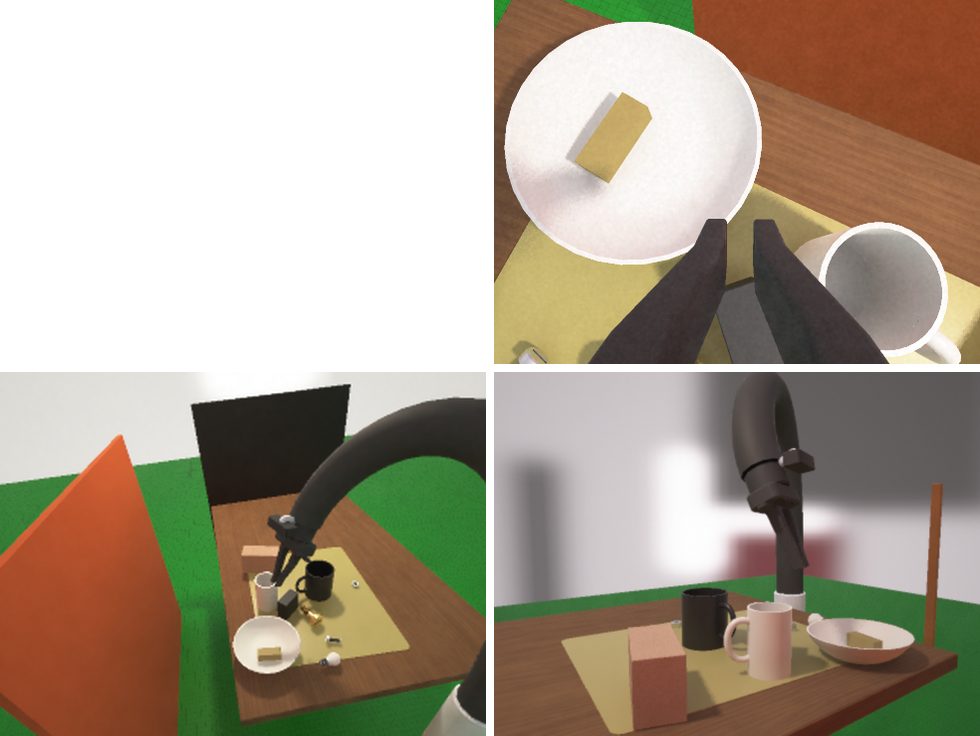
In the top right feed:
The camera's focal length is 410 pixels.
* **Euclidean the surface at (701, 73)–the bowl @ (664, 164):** 0.07 m
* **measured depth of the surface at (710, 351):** 0.29 m
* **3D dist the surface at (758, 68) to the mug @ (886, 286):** 0.81 m
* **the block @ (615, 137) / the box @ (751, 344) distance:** 0.16 m
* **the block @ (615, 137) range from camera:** 0.28 m
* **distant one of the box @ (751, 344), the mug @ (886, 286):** The mug
